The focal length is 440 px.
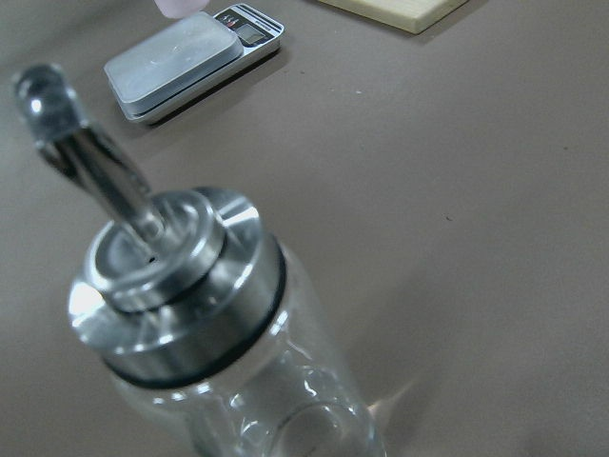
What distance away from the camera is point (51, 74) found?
0.347 feet

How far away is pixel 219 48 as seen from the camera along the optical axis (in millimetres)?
476

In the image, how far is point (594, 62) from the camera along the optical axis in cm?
34.2

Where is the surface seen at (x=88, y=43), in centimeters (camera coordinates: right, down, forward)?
(-36.4, -30.8, 73.6)

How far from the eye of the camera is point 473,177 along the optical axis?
30.7 cm

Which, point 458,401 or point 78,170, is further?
point 458,401

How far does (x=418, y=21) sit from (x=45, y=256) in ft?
1.379

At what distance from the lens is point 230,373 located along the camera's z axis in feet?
0.457

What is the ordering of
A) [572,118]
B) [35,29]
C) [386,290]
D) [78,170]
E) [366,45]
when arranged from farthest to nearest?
[35,29], [366,45], [572,118], [386,290], [78,170]

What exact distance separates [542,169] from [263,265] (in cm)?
25.0

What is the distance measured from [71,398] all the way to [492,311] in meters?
0.274

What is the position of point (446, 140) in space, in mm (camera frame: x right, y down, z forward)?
(108, -67, 338)

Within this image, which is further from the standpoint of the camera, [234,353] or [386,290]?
[386,290]

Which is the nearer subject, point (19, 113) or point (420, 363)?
point (420, 363)

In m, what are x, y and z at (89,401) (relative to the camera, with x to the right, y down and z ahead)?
(-0.142, 0.115, 0.289)

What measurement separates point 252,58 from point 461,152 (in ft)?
0.911

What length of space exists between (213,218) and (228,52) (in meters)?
0.409

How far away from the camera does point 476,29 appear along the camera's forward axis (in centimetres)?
41.8

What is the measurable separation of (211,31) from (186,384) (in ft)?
1.578

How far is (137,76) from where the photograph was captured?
49.3 centimetres

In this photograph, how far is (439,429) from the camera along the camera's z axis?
0.216 m

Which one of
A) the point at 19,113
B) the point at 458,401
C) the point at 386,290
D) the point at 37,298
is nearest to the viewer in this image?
the point at 458,401

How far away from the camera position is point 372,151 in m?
0.355
